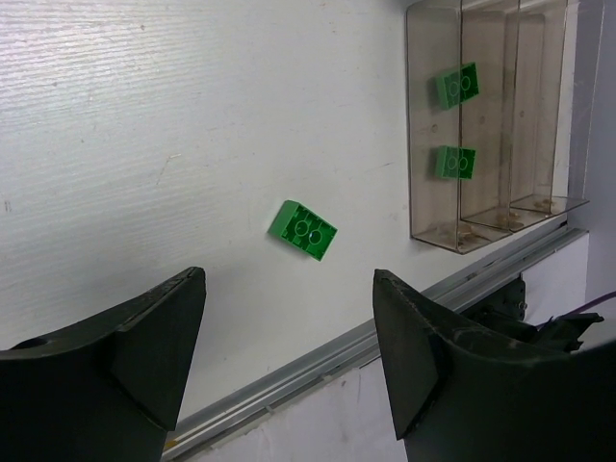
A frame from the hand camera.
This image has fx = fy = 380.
To make the green brick at pixel (295, 225) bump the green lego at pixel (458, 86) by a sideways shove, should the shove go leftward or rightward, as the camera sees it? rightward
If the green brick at pixel (295, 225) and the green lego at pixel (458, 86) traded places, would the green brick at pixel (295, 225) end up to the right or left of the green lego at pixel (458, 86)? right
